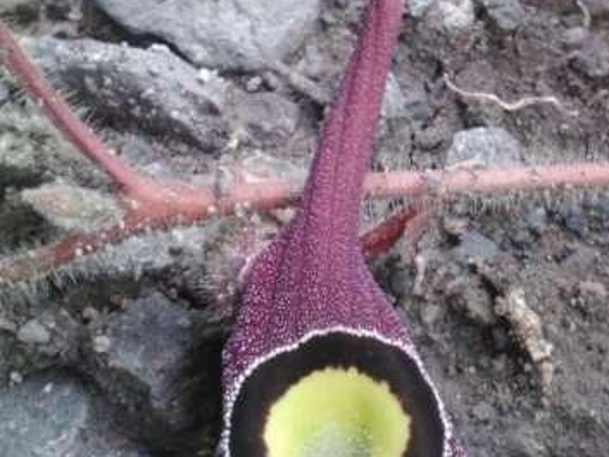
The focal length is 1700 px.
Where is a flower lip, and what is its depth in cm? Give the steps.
Position in the image: (335, 430)
Edges: (230, 447), (440, 413)
Apparent span = √((440 - 230)² + (447 - 413)²) = 213 px
Physical span ≈ 1.4 cm
Distance = focal length · physical span / apparent span = 1700 · 1.4 / 213 = 11.2 cm
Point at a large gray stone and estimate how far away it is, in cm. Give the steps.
Position in the image: (163, 92)
Edges: (28, 50), (294, 130)
Apparent span = √((294 - 28)² + (130 - 50)²) = 278 px
Physical span ≈ 2.2 cm
Distance = focal length · physical span / apparent span = 1700 · 2.2 / 278 = 13.5 cm
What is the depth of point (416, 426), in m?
0.113
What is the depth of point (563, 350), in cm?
12.9
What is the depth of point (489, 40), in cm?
14.6
